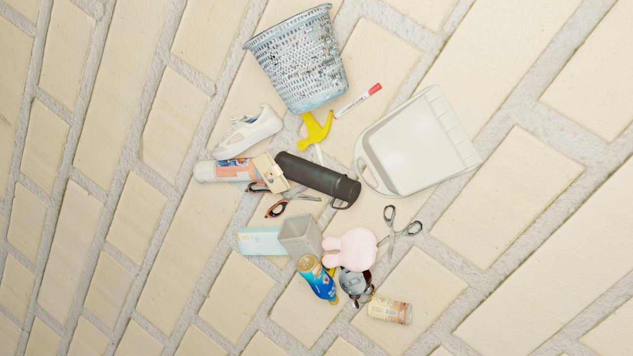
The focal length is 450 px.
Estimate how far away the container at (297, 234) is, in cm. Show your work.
Edges: (297, 215), (297, 260)
Physical size across the line of sight: about 12.6 cm
Size in pixels = 260 - 215 = 45 px
Depth = focal length * physical size / size in pixels = 450 * 12.6 / 45 = 126.0 cm
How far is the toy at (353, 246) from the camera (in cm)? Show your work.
Edges: (322, 248), (378, 248)
Physical size across the line of sight: about 15.1 cm
Size in pixels = 378 - 322 = 56 px
Depth = focal length * physical size / size in pixels = 450 * 15.1 / 56 = 121.3 cm
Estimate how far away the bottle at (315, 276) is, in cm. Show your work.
Edges: (301, 256), (337, 302)
Physical size across the line of sight: about 16.5 cm
Size in pixels = sqrt((337 - 301)^2 + (302 - 256)^2) = 58 px
Depth = focal length * physical size / size in pixels = 450 * 16.5 / 58 = 128.0 cm
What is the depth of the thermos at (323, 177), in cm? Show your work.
Edges: (274, 158), (357, 199)
Physical size across the line of sight: about 24.1 cm
Size in pixels = sqrt((357 - 274)^2 + (199 - 158)^2) = 93 px
Depth = focal length * physical size / size in pixels = 450 * 24.1 / 93 = 116.6 cm
